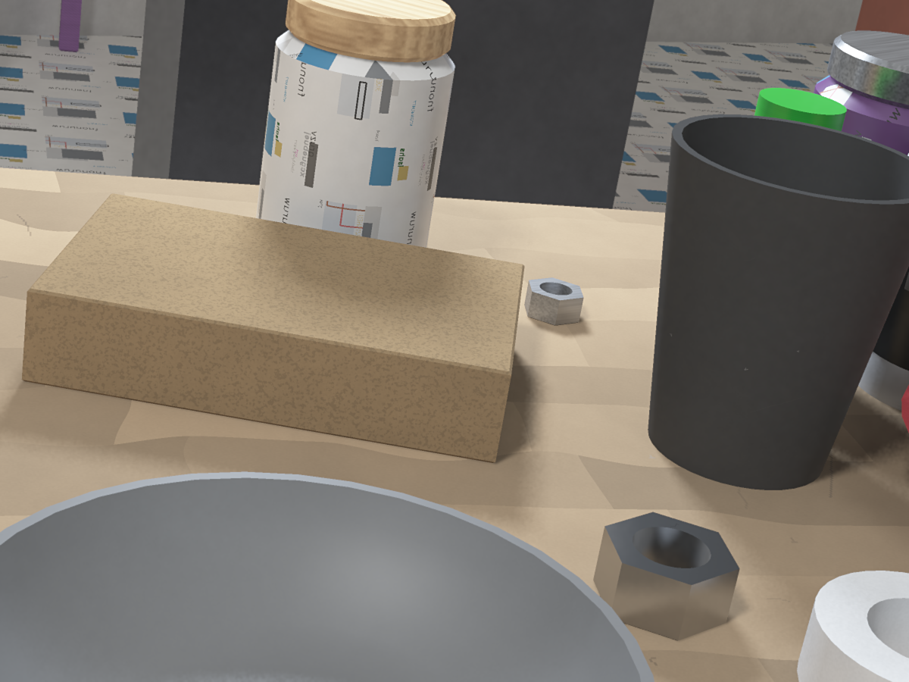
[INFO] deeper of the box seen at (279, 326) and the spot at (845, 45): The spot at (845, 45)
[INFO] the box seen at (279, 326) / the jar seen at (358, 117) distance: 10.5 centimeters
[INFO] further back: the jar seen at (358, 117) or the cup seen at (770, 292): The jar
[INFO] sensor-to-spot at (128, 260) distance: 54.1 centimeters
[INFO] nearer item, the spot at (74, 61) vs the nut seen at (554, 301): The nut seen at (554, 301)
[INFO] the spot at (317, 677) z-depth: 39.8 centimeters
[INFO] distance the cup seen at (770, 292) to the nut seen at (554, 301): 13.8 centimeters
